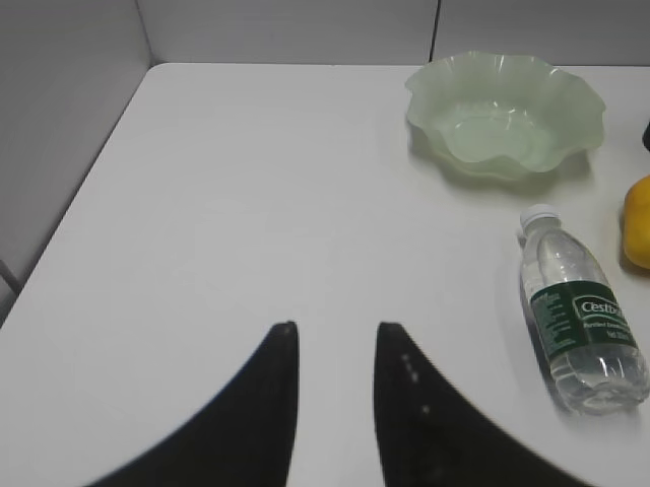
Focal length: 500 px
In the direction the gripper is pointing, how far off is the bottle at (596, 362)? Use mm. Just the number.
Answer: 178
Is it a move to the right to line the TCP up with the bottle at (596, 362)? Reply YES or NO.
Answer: YES
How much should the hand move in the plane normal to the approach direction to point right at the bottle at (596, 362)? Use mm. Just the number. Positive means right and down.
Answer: [174, 127]
